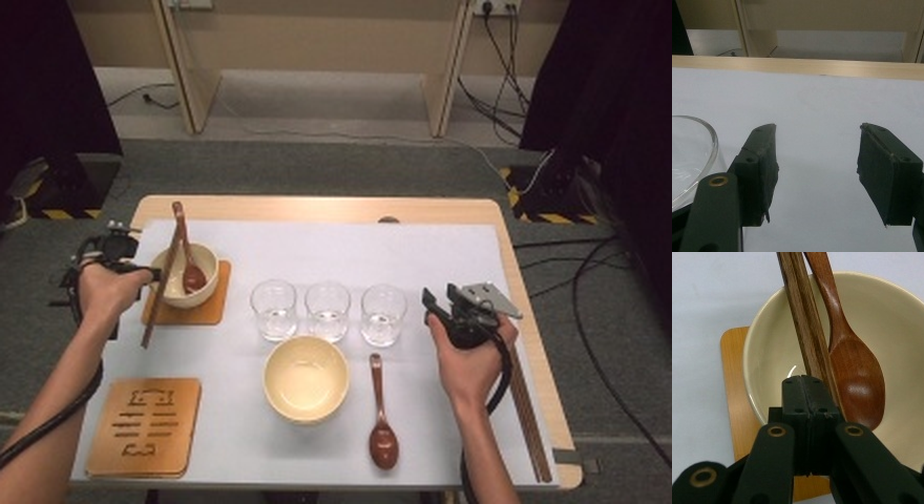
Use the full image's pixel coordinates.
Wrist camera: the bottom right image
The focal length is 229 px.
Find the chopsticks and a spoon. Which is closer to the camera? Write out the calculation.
Chopsticks: pixel (801, 310), depth ≈ 11.0 cm
Spoon: pixel (853, 366), depth ≈ 14.7 cm
Compare the depths: 11.0 < 14.7
Answer: chopsticks
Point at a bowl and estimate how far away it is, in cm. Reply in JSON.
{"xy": [922, 357], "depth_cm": 14.4}
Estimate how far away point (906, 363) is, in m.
0.155
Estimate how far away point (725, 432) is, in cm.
16.9
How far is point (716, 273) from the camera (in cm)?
21.9
